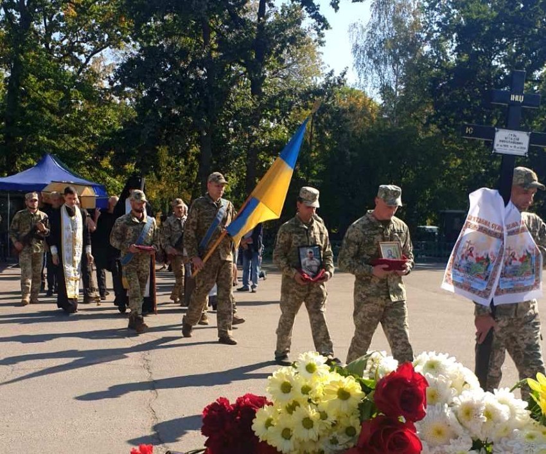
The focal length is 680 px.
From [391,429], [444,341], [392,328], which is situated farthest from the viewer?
[444,341]

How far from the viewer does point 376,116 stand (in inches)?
1591

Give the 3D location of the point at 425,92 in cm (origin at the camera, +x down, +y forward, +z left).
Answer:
(-735, 3706, -833)

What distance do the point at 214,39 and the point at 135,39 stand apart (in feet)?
11.0

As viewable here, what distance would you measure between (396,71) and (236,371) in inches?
1471

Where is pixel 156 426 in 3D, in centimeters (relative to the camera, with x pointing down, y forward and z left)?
(156, 532, 91)

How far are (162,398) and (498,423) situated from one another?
4.63 metres

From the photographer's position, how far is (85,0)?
32.3 meters

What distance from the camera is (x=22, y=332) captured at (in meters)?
9.34

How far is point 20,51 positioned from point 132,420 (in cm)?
2634

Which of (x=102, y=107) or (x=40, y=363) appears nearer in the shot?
(x=40, y=363)

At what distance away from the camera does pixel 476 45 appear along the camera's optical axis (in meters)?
33.6

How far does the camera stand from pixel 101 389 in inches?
254

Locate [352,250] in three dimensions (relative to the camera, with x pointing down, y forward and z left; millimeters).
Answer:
(215, 6238, -729)

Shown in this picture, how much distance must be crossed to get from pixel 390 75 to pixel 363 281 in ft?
124

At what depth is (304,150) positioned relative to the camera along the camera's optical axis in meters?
32.1

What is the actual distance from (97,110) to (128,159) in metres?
6.90

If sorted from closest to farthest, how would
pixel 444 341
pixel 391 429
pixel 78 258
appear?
pixel 391 429, pixel 444 341, pixel 78 258

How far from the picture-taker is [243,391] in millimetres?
6383

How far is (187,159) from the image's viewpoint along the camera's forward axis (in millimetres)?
28875

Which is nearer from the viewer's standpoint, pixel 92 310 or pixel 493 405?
pixel 493 405

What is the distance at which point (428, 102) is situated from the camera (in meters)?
37.4

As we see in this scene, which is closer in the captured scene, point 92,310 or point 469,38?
point 92,310
